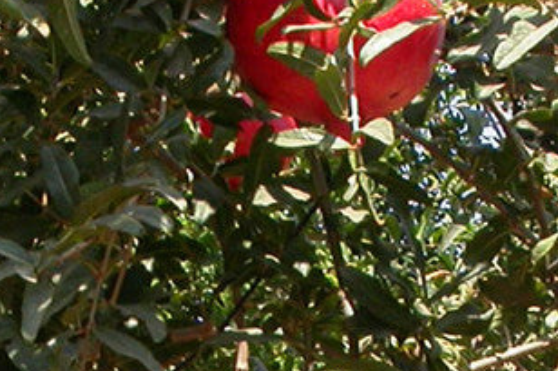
Is the red pomegranate at (x=323, y=31) less than 60 cm away from where the picture was taken?
A) No
B) Yes
Answer: A
Has the point at (x=343, y=232) got more than 290 cm of space between it and the camera?
A) Yes
B) No
Answer: B
So how far away from us is the point at (x=147, y=209) in this picture?
A) 106.2 cm
B) 213.2 cm
Answer: A
Range to the point at (x=316, y=333)?
A) 214.8 cm
B) 119.1 cm
Answer: B
